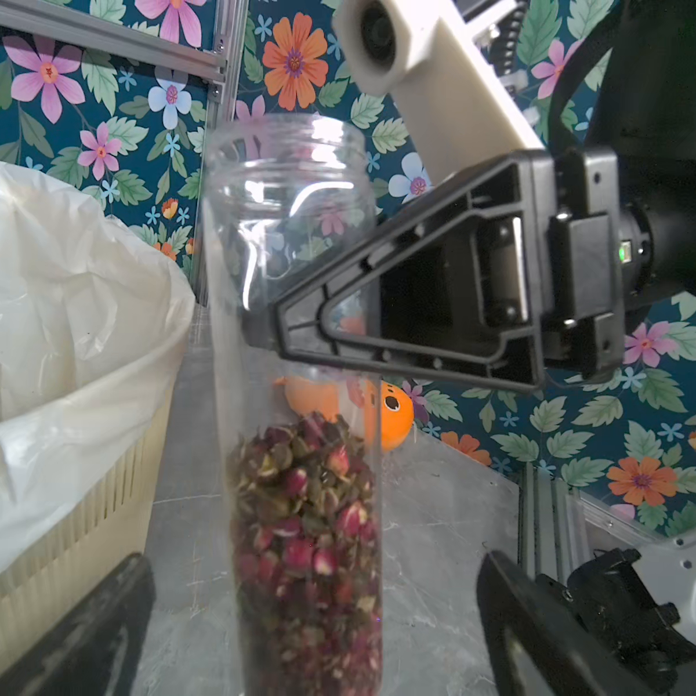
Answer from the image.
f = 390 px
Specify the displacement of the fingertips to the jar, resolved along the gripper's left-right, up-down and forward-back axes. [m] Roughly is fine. 0.01 left / 0.07 up / 0.05 forward
